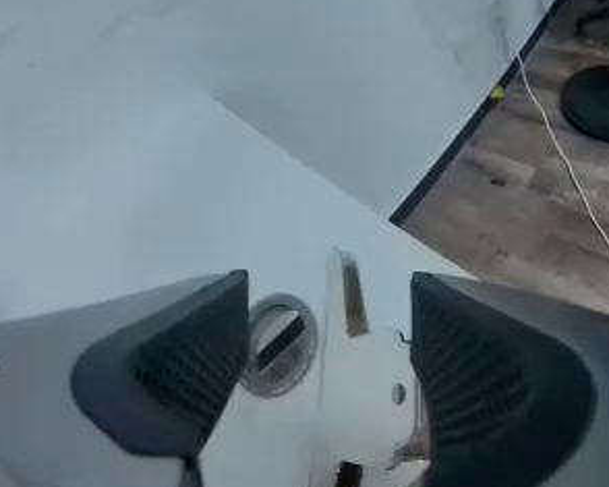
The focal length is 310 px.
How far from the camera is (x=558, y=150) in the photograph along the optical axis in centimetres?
91.4

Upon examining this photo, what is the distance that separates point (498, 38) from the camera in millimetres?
939

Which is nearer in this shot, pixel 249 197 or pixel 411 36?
pixel 249 197

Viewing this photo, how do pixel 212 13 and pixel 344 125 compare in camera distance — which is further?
pixel 344 125

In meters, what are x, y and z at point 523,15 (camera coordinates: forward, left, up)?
(0.969, -1.022, 0.966)

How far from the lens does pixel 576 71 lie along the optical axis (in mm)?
972

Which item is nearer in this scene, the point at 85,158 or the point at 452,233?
the point at 85,158

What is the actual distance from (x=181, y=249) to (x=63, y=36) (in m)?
0.411

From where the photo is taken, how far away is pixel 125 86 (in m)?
0.473

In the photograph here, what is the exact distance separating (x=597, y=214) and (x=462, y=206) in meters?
0.459

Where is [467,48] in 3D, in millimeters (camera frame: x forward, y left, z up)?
(867, -585, 653)

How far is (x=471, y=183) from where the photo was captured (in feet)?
3.537

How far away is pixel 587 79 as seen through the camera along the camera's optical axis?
87.4 centimetres

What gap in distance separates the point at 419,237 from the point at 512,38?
3.246 feet

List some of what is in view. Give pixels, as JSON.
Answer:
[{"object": "tin", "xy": [276, 347]}]

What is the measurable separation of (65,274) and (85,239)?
0.074 meters

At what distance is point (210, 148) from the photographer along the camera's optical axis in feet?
1.473

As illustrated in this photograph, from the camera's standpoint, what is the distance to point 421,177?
3.477 feet
